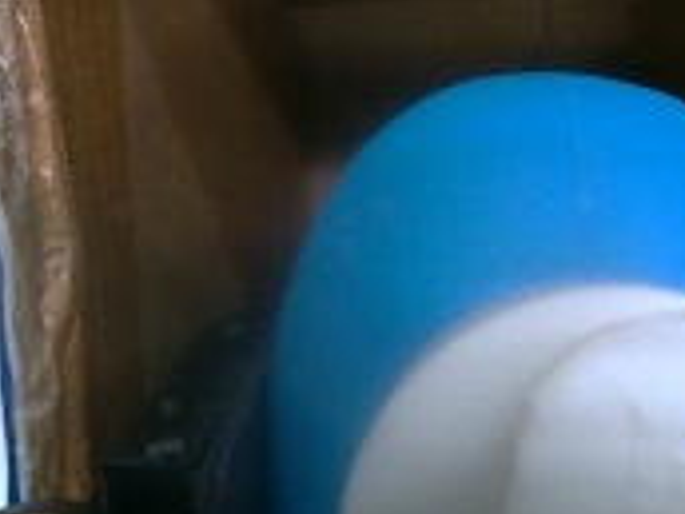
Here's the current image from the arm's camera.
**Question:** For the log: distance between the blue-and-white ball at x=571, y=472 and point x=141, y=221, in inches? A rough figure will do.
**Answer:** 2 inches.

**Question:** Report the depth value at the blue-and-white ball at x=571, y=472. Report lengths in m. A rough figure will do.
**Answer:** 0.05 meters.

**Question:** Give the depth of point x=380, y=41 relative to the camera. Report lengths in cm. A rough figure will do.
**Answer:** 24 centimeters.

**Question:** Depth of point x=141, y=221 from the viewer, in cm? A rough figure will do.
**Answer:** 9 centimeters.

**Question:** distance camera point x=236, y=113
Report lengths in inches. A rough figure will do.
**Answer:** 6 inches.

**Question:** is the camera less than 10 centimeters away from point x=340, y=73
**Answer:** No.

